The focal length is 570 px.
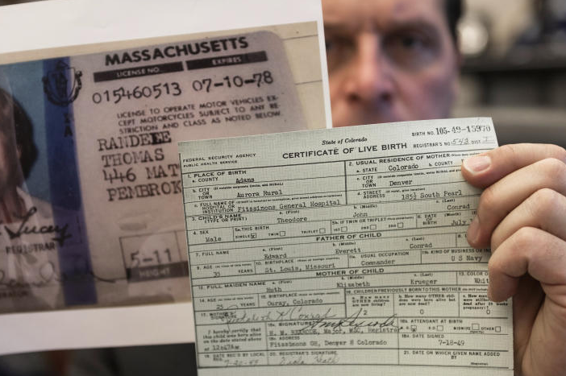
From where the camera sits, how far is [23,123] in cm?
52

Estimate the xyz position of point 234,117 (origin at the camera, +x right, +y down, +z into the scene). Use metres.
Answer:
(-0.04, -0.06, 0.51)

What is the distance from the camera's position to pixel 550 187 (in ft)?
1.45

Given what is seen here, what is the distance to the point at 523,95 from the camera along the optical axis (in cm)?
239

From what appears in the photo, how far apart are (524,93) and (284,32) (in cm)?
215

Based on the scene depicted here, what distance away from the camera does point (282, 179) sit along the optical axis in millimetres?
460

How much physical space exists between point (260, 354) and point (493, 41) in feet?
7.61

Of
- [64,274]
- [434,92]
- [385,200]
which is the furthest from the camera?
[434,92]

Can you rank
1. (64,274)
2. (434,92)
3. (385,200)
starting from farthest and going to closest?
(434,92) > (64,274) > (385,200)

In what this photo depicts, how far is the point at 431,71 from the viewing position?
81 cm

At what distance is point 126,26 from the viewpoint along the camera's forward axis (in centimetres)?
51

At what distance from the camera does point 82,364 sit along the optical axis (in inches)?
36.6

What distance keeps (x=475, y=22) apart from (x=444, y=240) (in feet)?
7.20

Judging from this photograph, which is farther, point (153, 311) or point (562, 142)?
point (562, 142)

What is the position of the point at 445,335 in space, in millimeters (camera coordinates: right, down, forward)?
(128, 117, 454)

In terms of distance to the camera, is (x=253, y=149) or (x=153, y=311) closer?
(x=253, y=149)

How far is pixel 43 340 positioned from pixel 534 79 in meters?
2.28

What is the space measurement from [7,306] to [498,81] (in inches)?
89.7

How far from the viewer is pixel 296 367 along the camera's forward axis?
1.54ft

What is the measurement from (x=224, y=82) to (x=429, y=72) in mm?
393

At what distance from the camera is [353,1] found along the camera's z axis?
0.74 m

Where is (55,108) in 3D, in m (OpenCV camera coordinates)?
(-0.21, -0.07, 0.52)

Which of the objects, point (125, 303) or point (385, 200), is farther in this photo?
point (125, 303)
